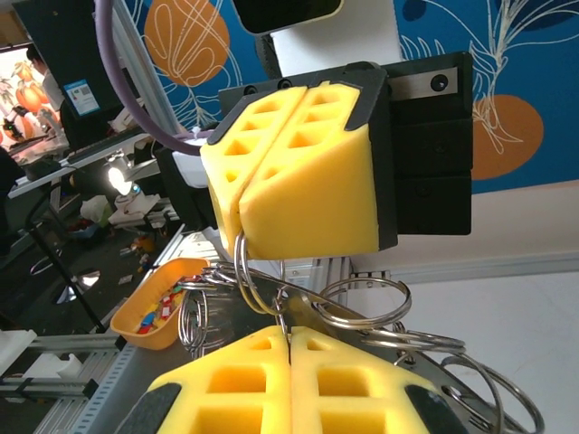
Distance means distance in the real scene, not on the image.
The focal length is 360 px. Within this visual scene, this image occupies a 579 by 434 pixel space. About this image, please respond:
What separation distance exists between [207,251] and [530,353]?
787 mm

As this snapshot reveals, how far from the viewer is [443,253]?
2.597 feet

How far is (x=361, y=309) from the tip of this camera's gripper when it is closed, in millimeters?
645

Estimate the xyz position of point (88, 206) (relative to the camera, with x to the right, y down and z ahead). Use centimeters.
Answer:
(-182.6, -9.5, 323.3)

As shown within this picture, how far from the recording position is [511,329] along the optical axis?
22.84 inches

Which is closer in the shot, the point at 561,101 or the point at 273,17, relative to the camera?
the point at 273,17

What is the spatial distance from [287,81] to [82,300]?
1.610 m

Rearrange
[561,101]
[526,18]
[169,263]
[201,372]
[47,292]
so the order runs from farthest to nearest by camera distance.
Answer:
[47,292], [169,263], [561,101], [526,18], [201,372]

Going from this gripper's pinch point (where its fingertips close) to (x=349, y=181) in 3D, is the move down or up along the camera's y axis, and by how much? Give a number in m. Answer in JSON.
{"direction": "up", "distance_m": 0.042}

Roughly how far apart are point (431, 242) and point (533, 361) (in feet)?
0.994

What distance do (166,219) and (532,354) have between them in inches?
44.82

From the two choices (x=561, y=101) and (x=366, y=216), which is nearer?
(x=366, y=216)

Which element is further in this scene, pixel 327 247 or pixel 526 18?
pixel 526 18

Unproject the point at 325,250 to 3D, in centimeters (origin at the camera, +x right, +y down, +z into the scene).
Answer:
(0.9, 0.8, 8.7)

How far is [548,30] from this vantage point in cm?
53.3

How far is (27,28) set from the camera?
2.273 feet

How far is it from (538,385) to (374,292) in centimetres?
30.3

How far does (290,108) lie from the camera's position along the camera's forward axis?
0.352 feet

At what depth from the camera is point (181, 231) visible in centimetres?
118.6

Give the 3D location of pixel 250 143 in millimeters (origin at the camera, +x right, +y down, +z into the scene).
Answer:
(-11, -21, 101)

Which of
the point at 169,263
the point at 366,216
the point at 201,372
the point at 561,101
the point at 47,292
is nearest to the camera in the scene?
the point at 201,372

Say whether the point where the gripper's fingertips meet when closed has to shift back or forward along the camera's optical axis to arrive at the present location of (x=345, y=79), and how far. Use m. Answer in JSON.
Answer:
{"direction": "forward", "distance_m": 0.020}

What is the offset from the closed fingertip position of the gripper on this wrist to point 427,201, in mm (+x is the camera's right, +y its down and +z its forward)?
(52, -40, 42)

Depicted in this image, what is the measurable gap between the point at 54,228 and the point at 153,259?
1.286 meters

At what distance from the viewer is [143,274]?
2577 mm

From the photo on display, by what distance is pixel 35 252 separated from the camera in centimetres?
324.7

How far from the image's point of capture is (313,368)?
0.070 meters
